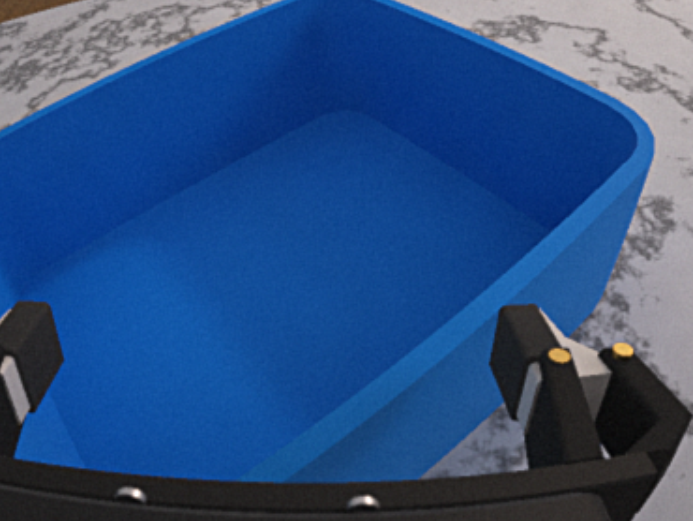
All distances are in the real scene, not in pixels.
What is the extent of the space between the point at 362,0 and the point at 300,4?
0.112 ft

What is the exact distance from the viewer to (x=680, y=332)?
23.4 centimetres

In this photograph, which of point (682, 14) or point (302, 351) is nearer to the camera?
point (302, 351)

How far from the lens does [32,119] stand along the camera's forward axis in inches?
9.17

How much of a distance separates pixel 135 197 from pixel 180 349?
9.8 centimetres

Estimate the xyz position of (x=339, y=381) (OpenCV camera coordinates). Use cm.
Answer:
(-0.2, 4.9, 23.2)

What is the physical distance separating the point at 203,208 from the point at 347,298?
10.0 cm

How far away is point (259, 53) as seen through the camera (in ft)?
0.97

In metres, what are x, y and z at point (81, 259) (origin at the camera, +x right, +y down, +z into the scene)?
(-0.140, 0.002, 0.285)

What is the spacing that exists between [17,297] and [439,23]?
25.5cm

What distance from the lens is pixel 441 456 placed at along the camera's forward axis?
207mm

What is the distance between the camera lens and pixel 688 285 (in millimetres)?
250

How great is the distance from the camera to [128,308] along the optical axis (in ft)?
0.86

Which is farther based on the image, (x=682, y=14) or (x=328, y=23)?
(x=682, y=14)

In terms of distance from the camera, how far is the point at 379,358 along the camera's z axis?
0.781ft

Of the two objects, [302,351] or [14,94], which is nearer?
[302,351]

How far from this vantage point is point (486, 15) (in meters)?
0.44
